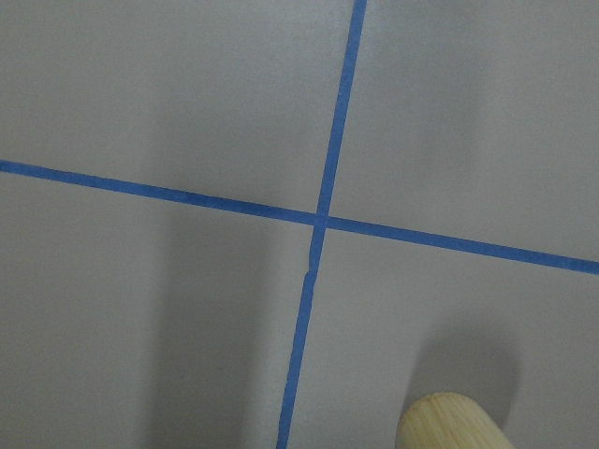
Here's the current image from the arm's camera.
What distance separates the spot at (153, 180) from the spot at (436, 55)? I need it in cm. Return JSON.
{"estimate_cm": 25.8}
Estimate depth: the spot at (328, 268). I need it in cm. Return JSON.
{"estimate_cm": 36.4}
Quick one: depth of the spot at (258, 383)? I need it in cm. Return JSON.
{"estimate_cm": 36.9}
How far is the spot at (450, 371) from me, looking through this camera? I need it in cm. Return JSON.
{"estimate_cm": 36.2}
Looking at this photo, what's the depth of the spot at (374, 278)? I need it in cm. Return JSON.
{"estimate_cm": 36.2}
